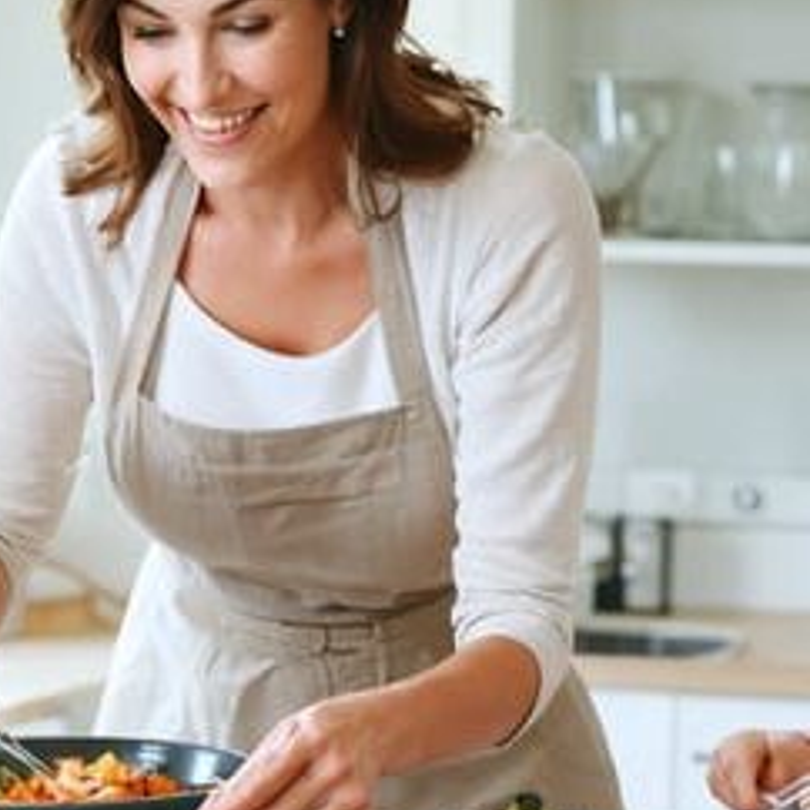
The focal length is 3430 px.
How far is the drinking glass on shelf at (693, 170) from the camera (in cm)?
493.0
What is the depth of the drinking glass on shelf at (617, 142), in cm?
489.5
